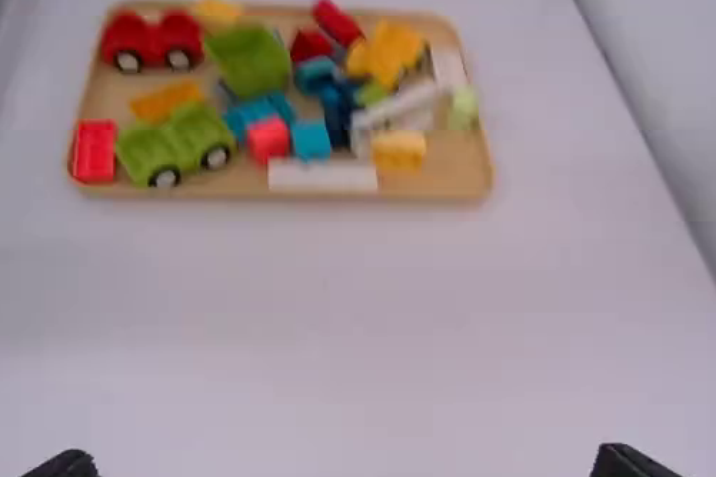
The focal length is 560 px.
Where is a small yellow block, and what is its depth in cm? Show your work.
Position in the image: (399, 147)
Edges: (372, 151), (426, 151)
Size in the image = 426 − 372 = 54 px
Actual size ≈ 4.8 cm
Distance = focal length × actual size / size in the image = 560 × 4.8 / 54 = 49.8 cm
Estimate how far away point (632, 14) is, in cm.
63.6
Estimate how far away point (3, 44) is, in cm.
55.9
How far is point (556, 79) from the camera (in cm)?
62.1
